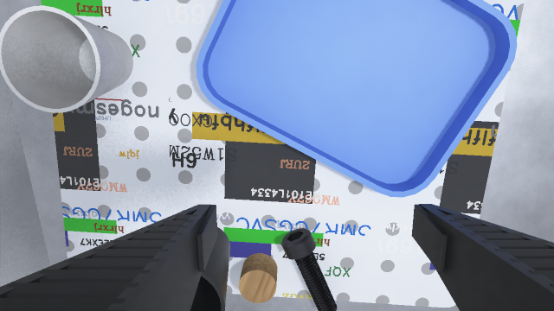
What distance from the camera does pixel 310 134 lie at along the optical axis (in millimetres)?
350

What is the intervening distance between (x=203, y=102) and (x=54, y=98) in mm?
119

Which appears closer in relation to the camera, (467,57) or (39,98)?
(39,98)

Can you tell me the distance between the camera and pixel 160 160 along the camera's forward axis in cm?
36.5

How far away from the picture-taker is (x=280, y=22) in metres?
0.326

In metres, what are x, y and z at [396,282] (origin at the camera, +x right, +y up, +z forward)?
(0.125, -0.133, 0.391)

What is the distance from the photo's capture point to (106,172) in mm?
370

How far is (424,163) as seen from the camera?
35.4cm

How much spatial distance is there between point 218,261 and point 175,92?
158 millimetres

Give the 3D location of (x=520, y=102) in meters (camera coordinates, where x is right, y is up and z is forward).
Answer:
(0.221, 0.048, 0.340)

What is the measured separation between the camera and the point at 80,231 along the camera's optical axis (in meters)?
0.388

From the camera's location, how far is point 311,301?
1.313ft

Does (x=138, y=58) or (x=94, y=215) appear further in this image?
(x=94, y=215)

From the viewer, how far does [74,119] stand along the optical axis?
0.357 m

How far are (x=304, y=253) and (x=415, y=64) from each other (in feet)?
0.653

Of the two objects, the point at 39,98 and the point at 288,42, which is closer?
the point at 39,98

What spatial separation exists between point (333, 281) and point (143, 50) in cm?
29.5
